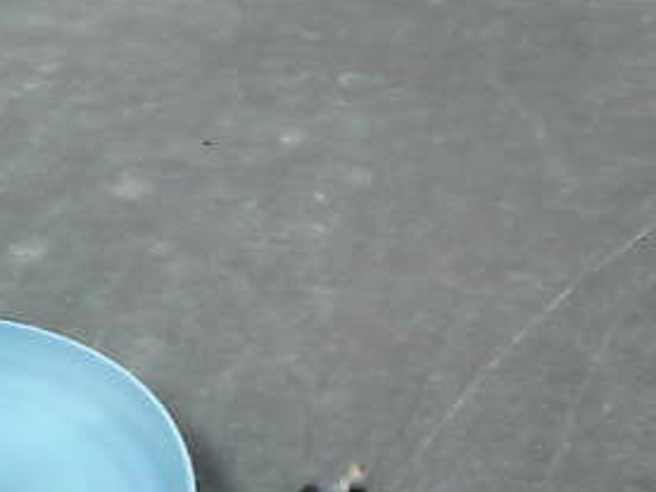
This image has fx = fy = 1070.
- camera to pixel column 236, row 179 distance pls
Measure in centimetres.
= 48.0
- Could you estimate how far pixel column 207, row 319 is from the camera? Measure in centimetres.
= 38.3
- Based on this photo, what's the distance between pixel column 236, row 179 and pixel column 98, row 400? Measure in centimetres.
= 18.2
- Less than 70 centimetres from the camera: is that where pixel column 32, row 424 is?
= Yes.
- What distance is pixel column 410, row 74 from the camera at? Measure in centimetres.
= 58.9
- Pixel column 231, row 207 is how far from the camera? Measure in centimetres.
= 45.7
